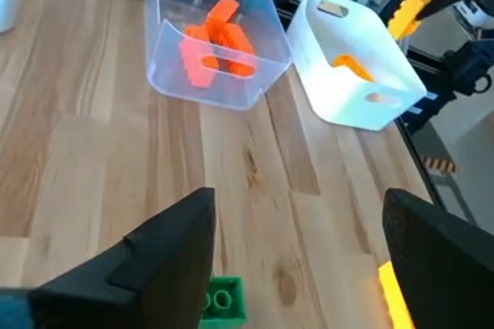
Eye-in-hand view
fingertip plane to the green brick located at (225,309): 5.4 inches
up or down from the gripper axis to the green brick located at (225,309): down
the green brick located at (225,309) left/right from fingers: 1.7 inches left
